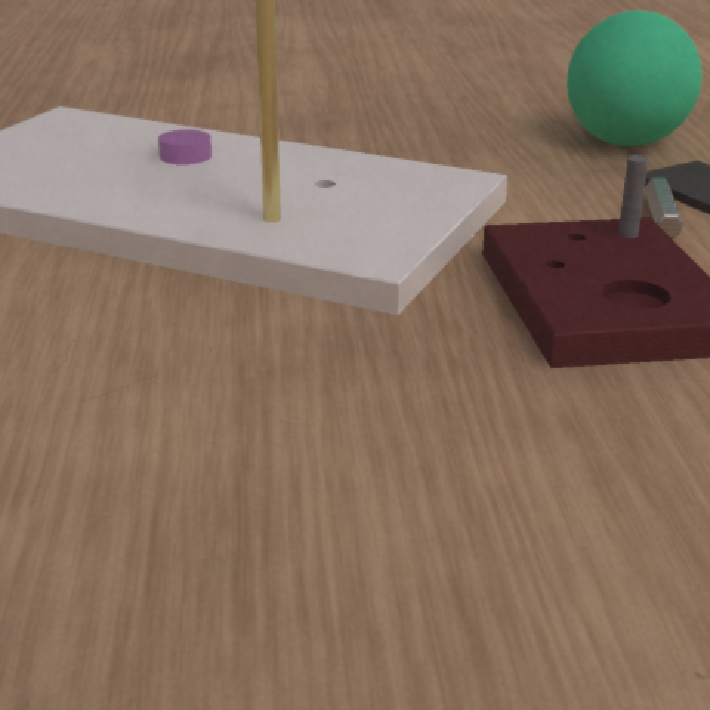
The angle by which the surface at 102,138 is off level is 0 deg.
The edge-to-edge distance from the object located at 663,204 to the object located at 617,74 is 3.7 centimeters.
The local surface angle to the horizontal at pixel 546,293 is 0 deg.
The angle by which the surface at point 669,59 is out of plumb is 29 deg.
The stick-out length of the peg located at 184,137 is 0.7 centimeters.
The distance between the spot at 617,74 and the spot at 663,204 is 6.7 centimeters.
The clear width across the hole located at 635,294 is 1.7 centimeters.
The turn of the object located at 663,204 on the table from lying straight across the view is 83 deg.
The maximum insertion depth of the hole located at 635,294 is 0.3 centimeters.
